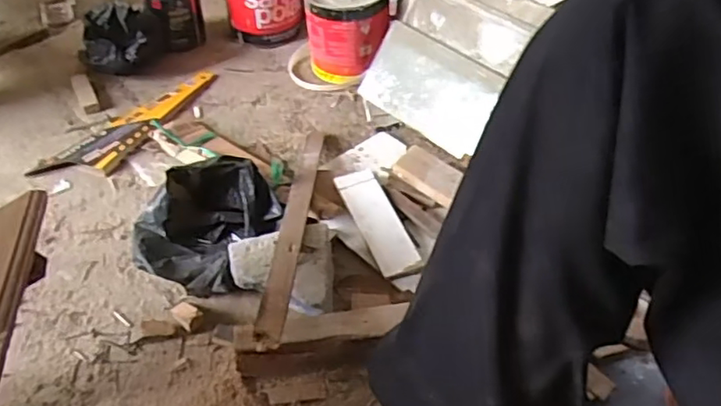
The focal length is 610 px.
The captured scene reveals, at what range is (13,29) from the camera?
4.309ft

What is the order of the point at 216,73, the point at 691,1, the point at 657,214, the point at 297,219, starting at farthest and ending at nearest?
1. the point at 216,73
2. the point at 297,219
3. the point at 657,214
4. the point at 691,1

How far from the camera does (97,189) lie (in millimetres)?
908

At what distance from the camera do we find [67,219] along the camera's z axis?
872 mm

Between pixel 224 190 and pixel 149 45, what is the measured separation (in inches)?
14.60

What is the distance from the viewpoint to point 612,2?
0.30 m

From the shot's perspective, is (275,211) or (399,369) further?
(275,211)

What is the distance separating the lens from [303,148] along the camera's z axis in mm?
994

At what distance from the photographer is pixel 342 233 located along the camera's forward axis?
854mm

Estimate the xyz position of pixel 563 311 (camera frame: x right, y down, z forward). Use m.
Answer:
(0.130, 0.069, 0.389)

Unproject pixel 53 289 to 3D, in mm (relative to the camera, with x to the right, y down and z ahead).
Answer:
(-396, 111, 789)

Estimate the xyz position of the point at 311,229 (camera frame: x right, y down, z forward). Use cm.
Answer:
(-6.3, 3.5, 78.3)

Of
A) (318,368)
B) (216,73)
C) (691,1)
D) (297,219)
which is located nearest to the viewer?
(691,1)

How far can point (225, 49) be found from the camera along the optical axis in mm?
1193

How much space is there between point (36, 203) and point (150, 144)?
0.43 metres

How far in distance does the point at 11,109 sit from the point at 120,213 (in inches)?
13.21

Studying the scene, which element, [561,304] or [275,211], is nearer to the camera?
[561,304]

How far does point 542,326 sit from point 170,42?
3.066ft

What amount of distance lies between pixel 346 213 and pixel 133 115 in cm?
42.9

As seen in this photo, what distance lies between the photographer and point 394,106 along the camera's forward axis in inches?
39.76

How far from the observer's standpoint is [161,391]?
0.70m

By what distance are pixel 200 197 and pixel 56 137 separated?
13.16 inches

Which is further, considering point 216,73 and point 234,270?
point 216,73
